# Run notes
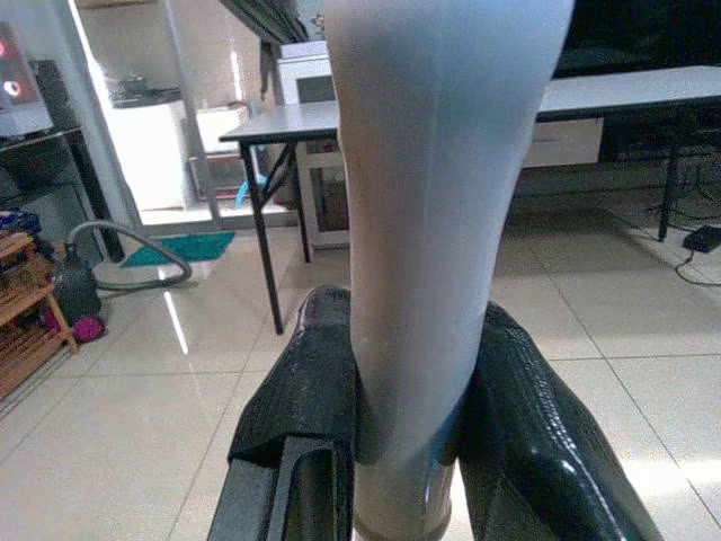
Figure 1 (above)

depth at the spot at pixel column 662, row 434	98.5 cm
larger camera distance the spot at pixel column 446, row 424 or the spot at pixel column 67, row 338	the spot at pixel column 67, row 338
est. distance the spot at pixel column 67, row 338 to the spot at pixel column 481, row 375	168.5 cm
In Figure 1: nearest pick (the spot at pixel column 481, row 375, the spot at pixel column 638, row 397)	the spot at pixel column 481, row 375
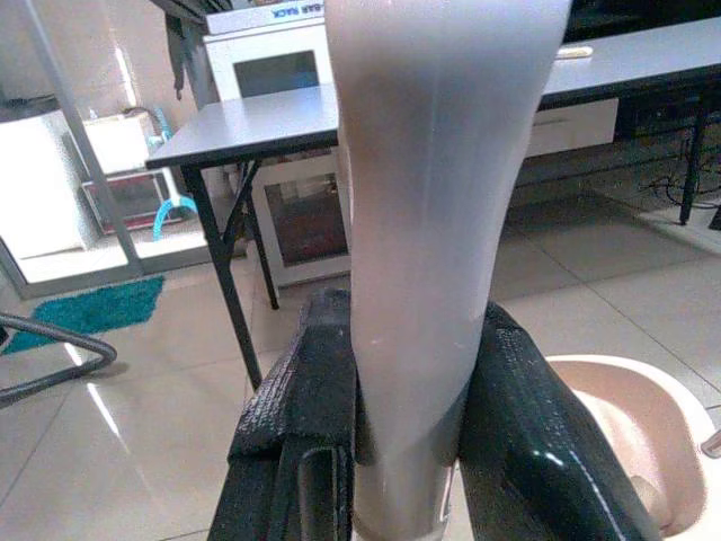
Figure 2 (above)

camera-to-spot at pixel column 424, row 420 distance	7.0 cm
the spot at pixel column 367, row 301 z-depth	6.2 cm
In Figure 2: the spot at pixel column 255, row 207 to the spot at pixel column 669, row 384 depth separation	79.7 cm
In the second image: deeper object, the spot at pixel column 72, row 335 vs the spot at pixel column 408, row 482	the spot at pixel column 72, row 335
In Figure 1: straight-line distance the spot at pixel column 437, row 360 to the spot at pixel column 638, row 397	123.8 cm
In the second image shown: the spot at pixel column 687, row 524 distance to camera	42.7 cm
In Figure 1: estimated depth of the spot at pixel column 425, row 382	6.5 cm
